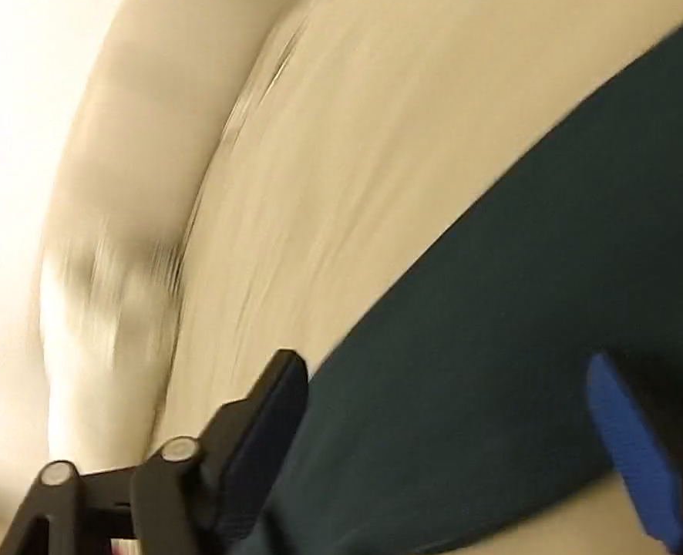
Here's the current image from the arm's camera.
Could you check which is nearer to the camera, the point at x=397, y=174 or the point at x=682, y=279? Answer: the point at x=682, y=279
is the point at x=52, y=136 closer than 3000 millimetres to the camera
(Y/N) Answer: Y
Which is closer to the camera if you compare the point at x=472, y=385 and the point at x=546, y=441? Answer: the point at x=546, y=441
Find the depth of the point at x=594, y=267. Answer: approx. 139 millimetres
